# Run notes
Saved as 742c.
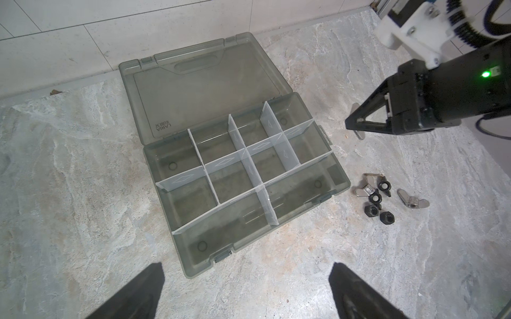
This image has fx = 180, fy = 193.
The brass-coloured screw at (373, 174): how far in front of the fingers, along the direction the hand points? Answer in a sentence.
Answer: Depth-wise, along the approach, the brass-coloured screw at (373, 174) lies in front of the fingers by 10.6 inches.
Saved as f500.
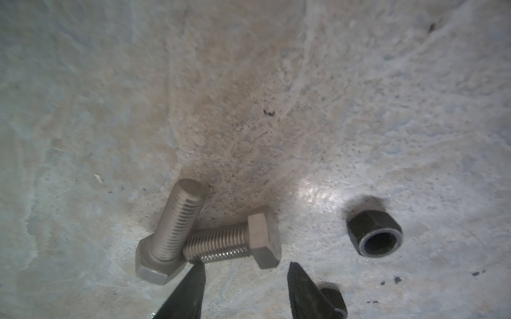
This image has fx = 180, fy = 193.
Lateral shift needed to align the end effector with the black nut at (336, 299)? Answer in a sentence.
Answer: For the fingers to line up with the black nut at (336, 299), the hand should shift 2.4 inches to the right.
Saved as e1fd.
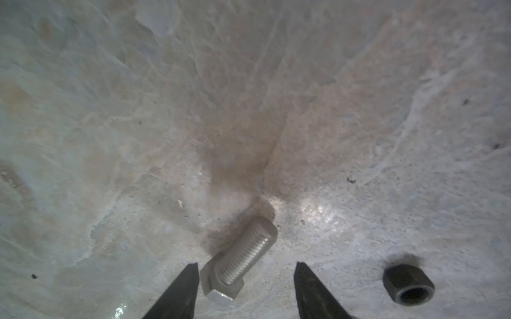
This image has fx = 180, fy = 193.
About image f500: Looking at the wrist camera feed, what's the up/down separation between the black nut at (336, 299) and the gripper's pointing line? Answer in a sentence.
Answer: On the wrist cam picture, the black nut at (336, 299) is away from where the fingers aim, vertically, by 1.5 inches down.
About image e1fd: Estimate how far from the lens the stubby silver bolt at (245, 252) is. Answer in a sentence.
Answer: The stubby silver bolt at (245, 252) sits 3.6 inches from the camera.
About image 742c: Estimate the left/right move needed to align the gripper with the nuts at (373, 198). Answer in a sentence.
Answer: The horizontal offset in the image from the tool tip to the nuts at (373, 198) is 10.3 inches to the right.
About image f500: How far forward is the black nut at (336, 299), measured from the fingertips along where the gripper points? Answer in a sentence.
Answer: In the gripper's forward direction, the gap from the tips to the black nut at (336, 299) measures 0.3 inches.
